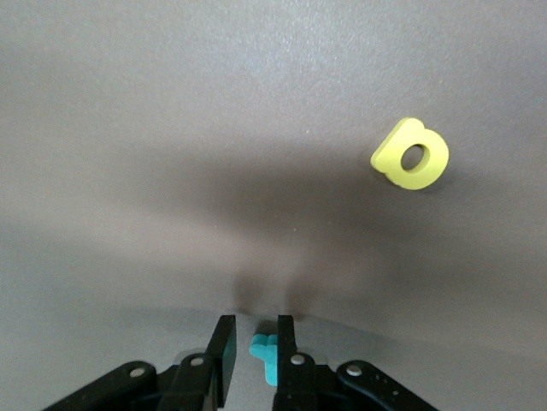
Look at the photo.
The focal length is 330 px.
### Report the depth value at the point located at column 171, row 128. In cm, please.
around 14.1 centimeters

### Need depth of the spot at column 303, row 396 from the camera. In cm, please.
around 9.1 centimeters

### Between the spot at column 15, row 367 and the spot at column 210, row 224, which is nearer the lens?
the spot at column 210, row 224

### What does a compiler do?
Translates source code into machine code

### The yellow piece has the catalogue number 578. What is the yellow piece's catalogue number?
The yellow piece's catalogue number is 578.

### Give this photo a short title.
Gripper and Two Colorful Pieces

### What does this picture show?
A black gripper is next to a small teal piece on a plain grey surface, with a yellow ring-shaped piece, like a letter "a", farther away.

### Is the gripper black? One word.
Yes

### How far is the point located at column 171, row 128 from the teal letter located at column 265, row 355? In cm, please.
around 11.0 centimeters

